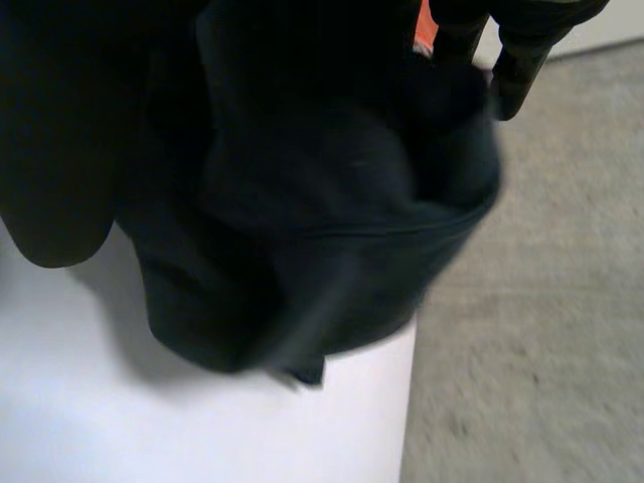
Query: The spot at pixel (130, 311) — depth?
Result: 0.167 metres
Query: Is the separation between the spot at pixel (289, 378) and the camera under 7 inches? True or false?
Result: False
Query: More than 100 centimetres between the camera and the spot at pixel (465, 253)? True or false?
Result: False
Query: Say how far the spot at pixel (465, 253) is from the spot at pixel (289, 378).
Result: 0.481 metres
